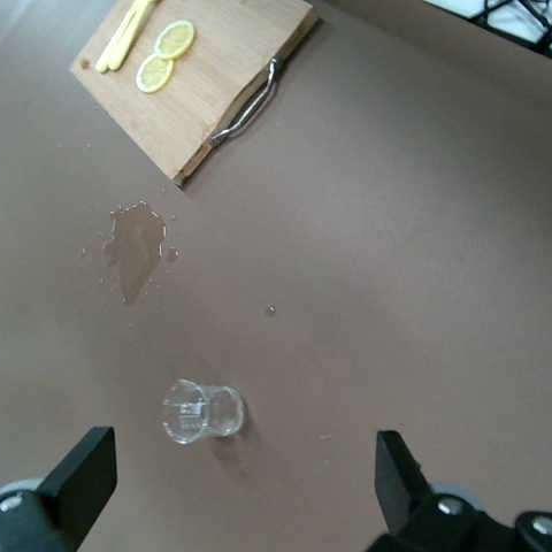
From the jaws, how far left or right is the wooden cutting board at (x=173, y=121)?
Answer:
110 millimetres left
Looking at this frame, how far are the fingertips from the puddle at (x=139, y=229)?
Answer:
415 millimetres
Please tell me how far I should go up or down in the gripper's frame to center on the wooden cutting board at (x=173, y=121).
Answer:
201 millimetres up
Compute the distance along the gripper's forward axis from the finger tips to the wooden cutting board at (x=173, y=121).
Answer:
384 millimetres
